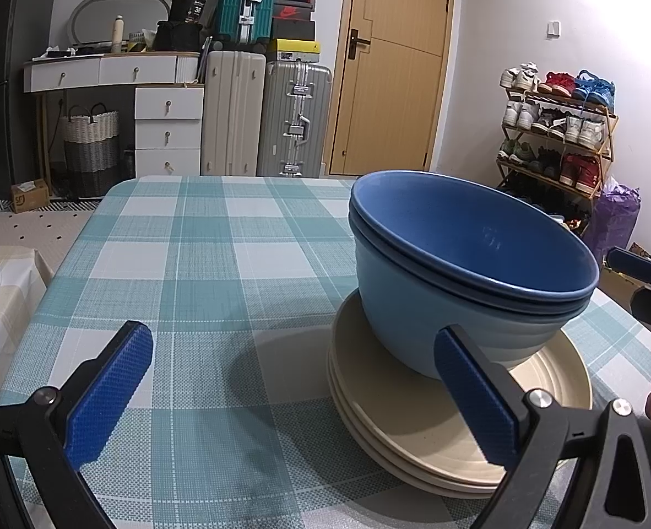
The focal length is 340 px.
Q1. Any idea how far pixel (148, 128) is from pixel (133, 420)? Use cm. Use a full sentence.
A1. The direct distance between pixel (148, 128) and pixel (133, 420) works out to 191.8cm.

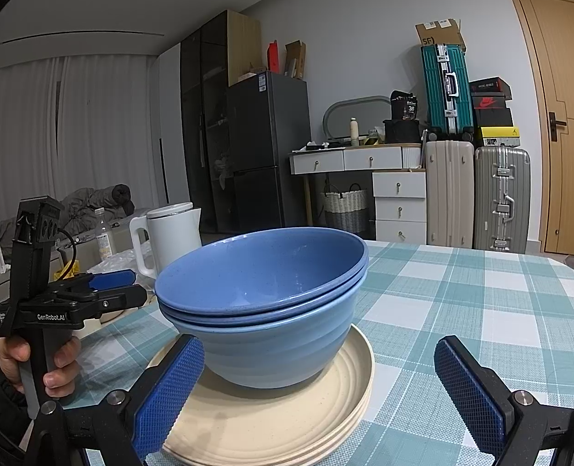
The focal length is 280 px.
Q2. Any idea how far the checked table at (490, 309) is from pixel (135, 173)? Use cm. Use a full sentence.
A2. The direct distance between the checked table at (490, 309) and pixel (135, 173) works out to 378.0cm.

